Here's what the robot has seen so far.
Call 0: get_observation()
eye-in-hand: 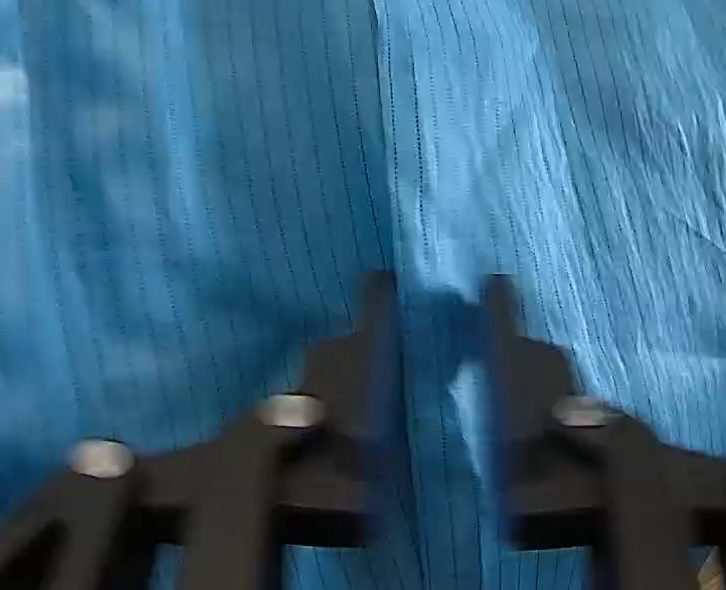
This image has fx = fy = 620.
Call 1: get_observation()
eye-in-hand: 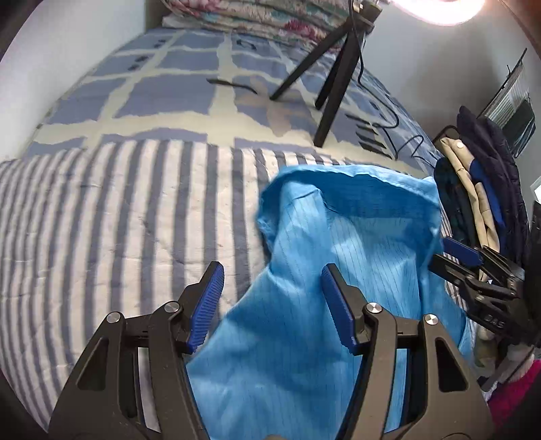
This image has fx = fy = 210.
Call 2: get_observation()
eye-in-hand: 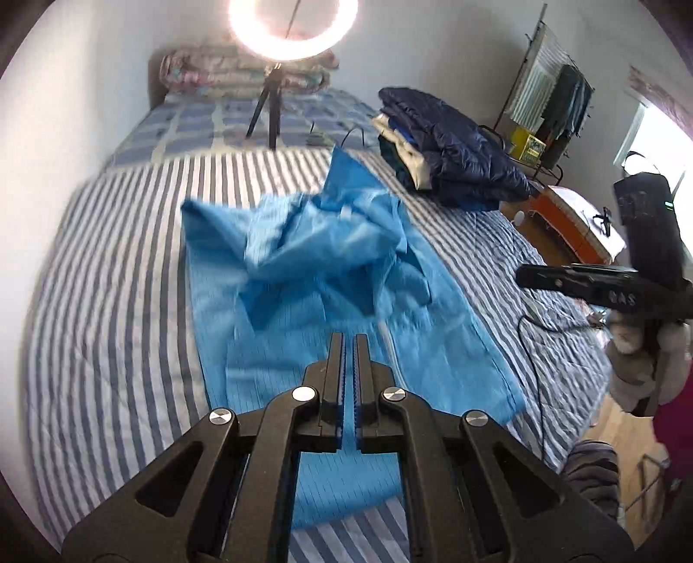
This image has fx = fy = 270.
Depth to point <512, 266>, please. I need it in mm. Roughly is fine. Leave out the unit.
454
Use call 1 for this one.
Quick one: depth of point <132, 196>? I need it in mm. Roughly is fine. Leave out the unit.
126
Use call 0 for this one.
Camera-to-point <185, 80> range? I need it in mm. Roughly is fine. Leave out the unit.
117
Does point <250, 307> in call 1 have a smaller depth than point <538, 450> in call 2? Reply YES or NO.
YES
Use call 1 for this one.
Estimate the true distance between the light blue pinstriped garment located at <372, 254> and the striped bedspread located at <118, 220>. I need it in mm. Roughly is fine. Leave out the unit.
183
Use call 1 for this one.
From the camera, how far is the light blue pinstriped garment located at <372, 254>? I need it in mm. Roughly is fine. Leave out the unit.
143
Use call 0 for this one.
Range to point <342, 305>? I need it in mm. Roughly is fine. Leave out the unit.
129
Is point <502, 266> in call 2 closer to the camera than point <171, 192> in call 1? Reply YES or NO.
NO
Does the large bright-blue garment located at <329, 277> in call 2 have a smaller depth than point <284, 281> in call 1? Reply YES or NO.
NO
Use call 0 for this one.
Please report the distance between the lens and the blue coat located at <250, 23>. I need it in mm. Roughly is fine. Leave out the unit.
122
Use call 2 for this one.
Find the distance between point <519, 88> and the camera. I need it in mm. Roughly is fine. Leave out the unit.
1387
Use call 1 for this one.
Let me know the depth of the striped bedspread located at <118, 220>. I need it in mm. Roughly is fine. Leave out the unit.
114
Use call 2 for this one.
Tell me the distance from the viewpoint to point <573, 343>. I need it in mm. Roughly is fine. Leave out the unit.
361
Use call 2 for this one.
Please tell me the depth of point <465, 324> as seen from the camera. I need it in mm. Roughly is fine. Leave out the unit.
285
